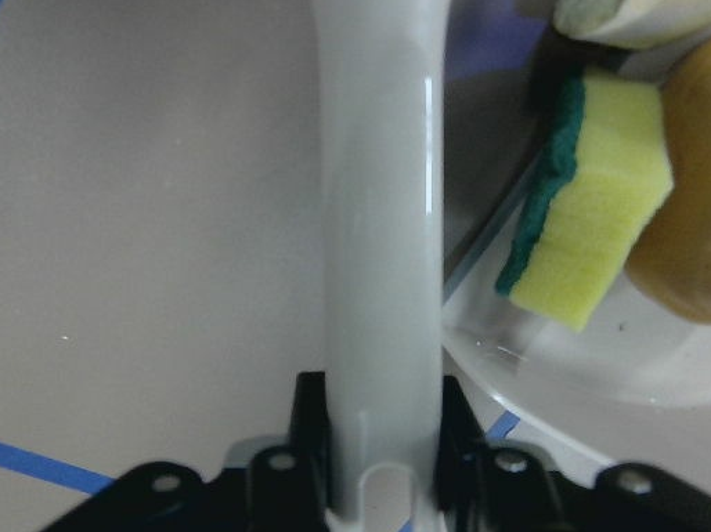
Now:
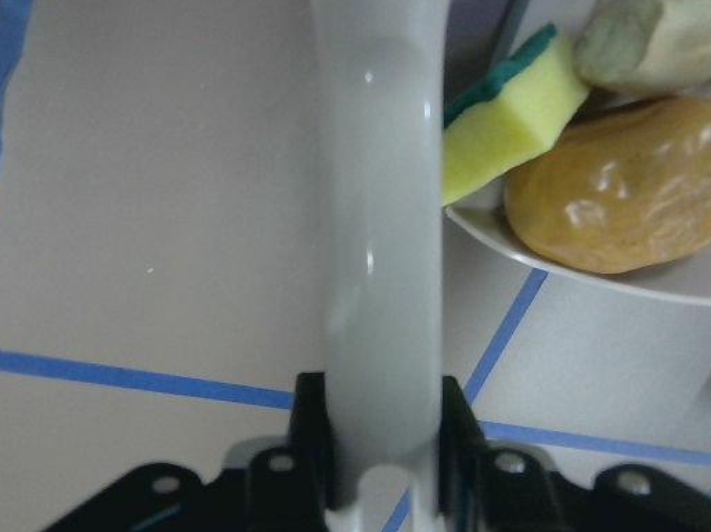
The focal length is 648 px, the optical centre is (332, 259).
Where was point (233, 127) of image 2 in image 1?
[205, 195]
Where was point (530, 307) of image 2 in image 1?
hidden
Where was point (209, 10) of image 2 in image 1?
[208, 59]
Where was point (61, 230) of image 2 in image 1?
out of view
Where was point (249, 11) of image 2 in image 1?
[254, 72]
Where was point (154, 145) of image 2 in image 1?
[107, 196]
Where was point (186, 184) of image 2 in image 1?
[134, 247]
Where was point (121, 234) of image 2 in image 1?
[42, 289]
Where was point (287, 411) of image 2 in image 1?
hidden
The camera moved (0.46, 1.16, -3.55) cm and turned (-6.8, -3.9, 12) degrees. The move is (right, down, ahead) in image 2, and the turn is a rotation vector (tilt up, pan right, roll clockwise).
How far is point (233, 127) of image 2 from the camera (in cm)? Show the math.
Same point in image 1: (205, 195)
Lens distortion: small
Corrected for the turn = (205, 195) rotated by (6.8, 3.9, -12) degrees = (230, 141)
Disparity in y = 141 − 127 = 14 px
Pixels from centre = 141 − 259 = -118 px
Depth = (focal length × move down − pixels from centre × move ahead) ÷ disparity = (648 × 1.16 − (-118) × (-3.55)) ÷ 14 = (751.68 − 418.9) ÷ 14 = 332.78 ÷ 14 = 23.8 cm
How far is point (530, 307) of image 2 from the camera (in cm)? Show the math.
Same point in image 1: hidden, so can't triangulate
Depth ≈ 31.6 cm
